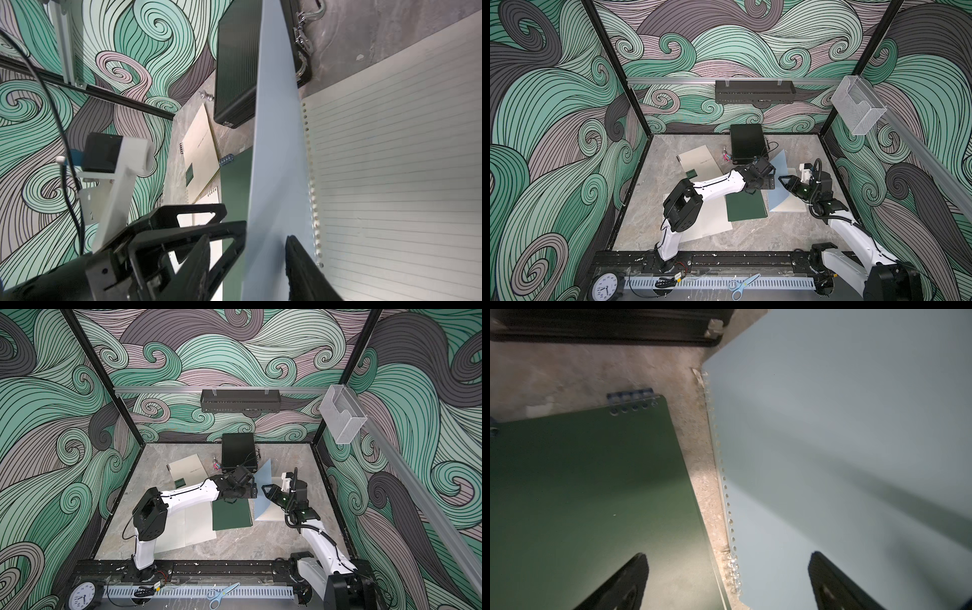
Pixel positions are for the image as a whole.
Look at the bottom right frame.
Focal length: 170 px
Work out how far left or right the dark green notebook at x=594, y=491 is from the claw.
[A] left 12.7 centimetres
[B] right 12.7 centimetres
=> A
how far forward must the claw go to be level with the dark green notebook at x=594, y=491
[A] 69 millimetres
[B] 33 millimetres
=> A
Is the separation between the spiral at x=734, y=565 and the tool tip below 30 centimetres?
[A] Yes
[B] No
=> A
